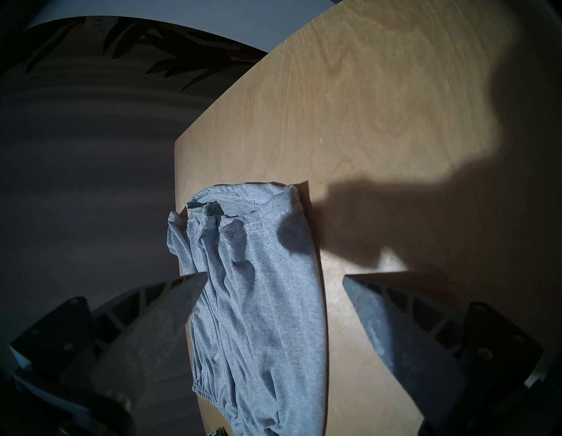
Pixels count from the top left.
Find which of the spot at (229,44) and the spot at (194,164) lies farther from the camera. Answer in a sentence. I think the spot at (229,44).
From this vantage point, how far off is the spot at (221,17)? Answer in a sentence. It's 337 mm away.
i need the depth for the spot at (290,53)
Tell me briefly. 143 mm from the camera.
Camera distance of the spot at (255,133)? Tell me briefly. Roughly 187 mm.
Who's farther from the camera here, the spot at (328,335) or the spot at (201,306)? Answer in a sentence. I'd go with the spot at (201,306).
